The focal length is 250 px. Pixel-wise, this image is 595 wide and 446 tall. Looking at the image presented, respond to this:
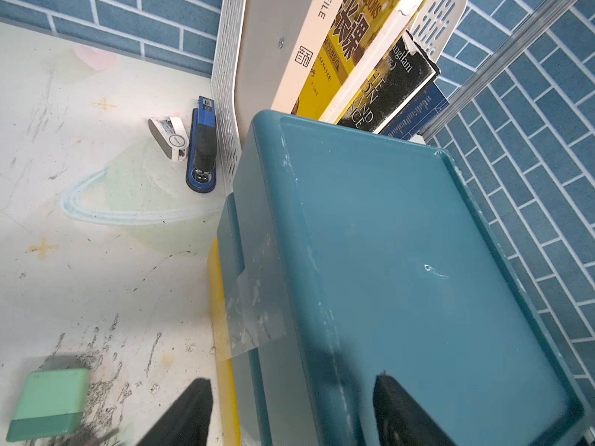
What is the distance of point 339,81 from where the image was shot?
349 millimetres

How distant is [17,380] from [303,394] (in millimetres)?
286

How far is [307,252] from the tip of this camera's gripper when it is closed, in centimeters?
4.9

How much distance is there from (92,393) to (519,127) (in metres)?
0.90

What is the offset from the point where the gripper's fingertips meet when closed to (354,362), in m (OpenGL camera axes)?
(0.025, 0.001, -0.008)

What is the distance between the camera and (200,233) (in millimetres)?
339

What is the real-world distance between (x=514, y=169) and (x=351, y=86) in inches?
21.01

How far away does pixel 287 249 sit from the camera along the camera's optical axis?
115 mm

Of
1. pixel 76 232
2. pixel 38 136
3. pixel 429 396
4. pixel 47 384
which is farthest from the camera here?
pixel 38 136

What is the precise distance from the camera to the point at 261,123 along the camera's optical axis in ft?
0.48

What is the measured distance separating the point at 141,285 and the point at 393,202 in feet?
0.92

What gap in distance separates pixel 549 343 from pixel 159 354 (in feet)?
1.10

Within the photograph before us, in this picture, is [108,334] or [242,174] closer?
[242,174]

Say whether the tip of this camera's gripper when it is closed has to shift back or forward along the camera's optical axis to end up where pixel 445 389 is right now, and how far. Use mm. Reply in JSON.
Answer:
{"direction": "forward", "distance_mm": 24}

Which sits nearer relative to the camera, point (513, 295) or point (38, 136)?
point (513, 295)

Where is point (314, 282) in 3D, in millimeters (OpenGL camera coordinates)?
(7, -25, -109)

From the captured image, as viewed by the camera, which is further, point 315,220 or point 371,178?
point 371,178

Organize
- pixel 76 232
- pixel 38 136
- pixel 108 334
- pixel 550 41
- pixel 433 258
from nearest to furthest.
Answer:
pixel 433 258
pixel 108 334
pixel 76 232
pixel 38 136
pixel 550 41

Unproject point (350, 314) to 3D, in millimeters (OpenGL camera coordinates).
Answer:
(24, -39, -112)

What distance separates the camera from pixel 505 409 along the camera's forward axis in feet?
0.42

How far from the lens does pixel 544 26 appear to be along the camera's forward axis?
57.6 cm

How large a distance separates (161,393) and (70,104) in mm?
377

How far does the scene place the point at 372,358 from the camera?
106 mm

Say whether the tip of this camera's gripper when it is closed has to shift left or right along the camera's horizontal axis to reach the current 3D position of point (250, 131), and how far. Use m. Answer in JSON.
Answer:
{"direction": "left", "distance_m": 0.027}

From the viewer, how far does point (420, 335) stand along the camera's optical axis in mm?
126

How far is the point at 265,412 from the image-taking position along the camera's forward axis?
0.438 ft

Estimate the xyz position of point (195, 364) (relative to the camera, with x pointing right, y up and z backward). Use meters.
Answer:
(-0.113, -0.147, -0.268)
